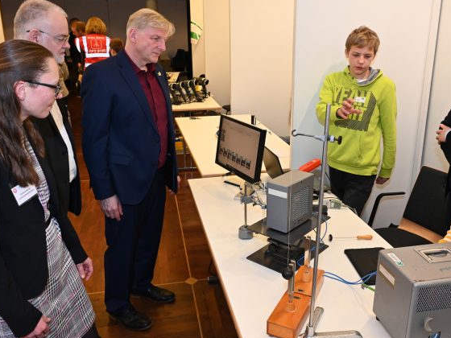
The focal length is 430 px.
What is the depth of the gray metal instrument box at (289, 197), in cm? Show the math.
Edges: (289, 171), (289, 232)
Physical size ~ 24.0 cm
Size in pixels = 232 - 171 = 61 px
Depth = focal length * physical size / size in pixels = 430 * 24.0 / 61 = 169.2 cm
